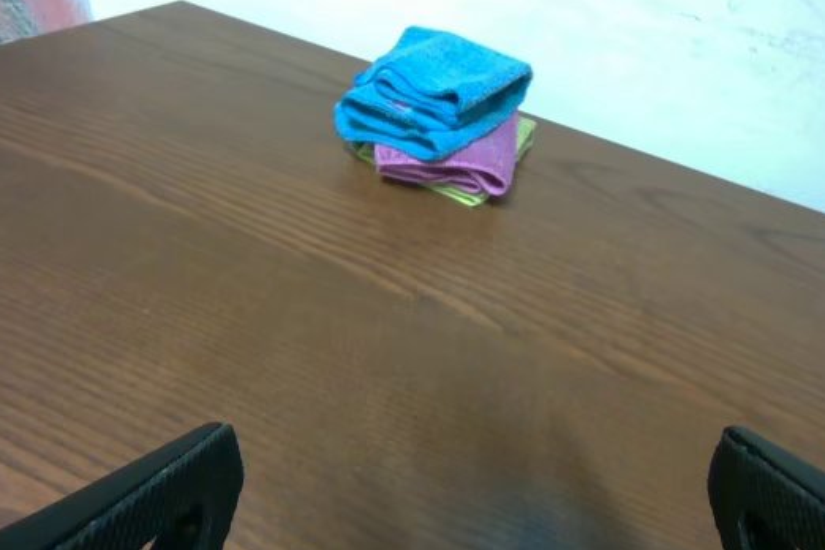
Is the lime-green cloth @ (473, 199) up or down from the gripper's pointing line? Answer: Move down.
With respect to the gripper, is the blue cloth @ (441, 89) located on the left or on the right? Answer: Left, as far as I can tell.
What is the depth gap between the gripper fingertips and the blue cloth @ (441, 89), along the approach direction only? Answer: 13.1 inches ahead.
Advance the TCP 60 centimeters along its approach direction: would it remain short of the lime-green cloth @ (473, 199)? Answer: no
